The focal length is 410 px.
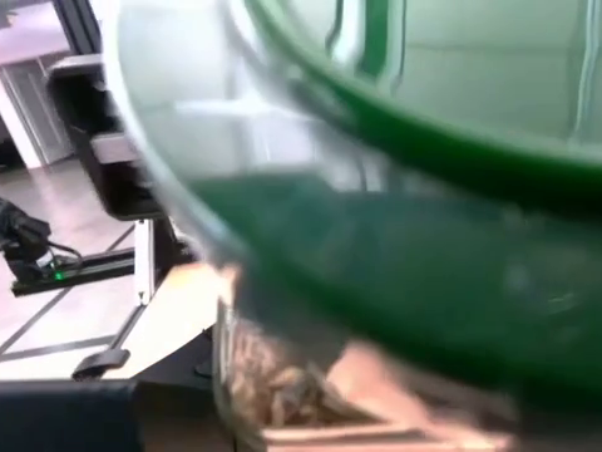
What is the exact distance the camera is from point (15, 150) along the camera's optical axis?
426.6cm

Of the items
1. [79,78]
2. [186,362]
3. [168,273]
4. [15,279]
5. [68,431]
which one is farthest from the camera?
[15,279]

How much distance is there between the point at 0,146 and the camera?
4.183m

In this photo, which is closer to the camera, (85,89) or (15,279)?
(85,89)

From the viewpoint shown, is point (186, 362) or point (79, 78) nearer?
point (186, 362)

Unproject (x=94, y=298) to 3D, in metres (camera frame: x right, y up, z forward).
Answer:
(-1.268, -0.446, 2.580)

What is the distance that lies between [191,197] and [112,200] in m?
0.037

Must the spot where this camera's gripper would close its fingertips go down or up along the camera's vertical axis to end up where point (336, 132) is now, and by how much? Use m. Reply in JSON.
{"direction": "up", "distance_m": 0.051}

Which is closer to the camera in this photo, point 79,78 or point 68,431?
point 68,431

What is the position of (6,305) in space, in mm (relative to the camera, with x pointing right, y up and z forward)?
(-1912, -520, 2754)

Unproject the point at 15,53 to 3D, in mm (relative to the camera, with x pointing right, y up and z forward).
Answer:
(-2722, 1650, 4045)

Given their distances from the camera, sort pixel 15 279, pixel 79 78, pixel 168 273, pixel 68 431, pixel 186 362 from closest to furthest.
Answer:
pixel 68 431 → pixel 186 362 → pixel 79 78 → pixel 168 273 → pixel 15 279

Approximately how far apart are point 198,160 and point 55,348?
2.437m

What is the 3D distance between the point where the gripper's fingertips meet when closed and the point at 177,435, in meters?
0.071

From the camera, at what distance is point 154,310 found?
1.890ft

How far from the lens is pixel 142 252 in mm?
632

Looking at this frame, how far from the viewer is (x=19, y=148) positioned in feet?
13.980

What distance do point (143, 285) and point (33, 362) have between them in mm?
1922

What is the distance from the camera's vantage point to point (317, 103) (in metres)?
0.145

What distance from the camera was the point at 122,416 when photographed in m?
0.037

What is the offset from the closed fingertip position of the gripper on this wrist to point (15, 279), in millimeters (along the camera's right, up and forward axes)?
(-515, -74, 629)

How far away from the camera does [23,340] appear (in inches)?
90.66

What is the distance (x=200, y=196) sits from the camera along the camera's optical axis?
128 mm

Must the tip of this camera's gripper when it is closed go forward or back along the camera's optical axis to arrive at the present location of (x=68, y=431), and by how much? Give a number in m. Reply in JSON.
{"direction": "back", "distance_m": 0.071}

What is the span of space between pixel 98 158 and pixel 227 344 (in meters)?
0.097

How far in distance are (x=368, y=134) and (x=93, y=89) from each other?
0.090 metres

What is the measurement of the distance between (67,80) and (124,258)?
0.647m
